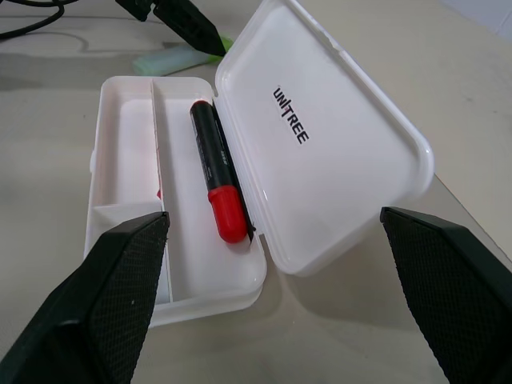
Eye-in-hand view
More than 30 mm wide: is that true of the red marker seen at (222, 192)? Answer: no
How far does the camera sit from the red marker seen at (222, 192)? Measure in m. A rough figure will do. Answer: roughly 0.19 m
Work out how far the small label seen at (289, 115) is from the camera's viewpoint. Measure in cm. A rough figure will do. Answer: roughly 19 cm
